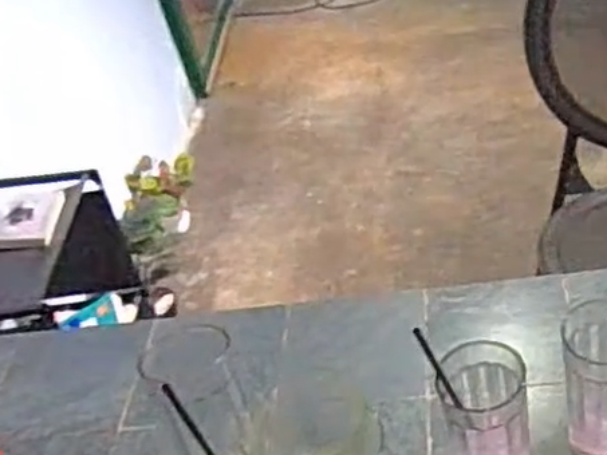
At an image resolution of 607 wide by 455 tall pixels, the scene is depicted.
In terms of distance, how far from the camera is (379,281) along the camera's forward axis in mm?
2465

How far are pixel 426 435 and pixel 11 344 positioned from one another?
21.13 inches

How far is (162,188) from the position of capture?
2.794 metres

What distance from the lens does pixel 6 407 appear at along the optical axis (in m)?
0.910

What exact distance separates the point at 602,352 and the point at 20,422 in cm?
58.3

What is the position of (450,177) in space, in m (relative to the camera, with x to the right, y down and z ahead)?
(0.524, -0.177, 2.751)

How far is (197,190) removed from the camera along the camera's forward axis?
115.55 inches

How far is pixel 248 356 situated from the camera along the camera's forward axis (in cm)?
85.9

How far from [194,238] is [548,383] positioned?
2189 mm

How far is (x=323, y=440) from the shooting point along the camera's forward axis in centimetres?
72.5

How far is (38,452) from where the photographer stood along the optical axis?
0.826 meters

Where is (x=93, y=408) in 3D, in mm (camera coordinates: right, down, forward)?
(-206, 187, 896)

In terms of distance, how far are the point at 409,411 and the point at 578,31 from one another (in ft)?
2.380

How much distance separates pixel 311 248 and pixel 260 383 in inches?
69.01

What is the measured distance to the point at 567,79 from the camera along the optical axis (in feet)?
3.998

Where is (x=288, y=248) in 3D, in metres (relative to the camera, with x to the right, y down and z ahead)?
(-0.024, 0.065, 2.635)

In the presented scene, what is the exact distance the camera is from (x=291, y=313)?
2.970 feet

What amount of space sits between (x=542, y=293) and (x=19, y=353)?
1.972 feet
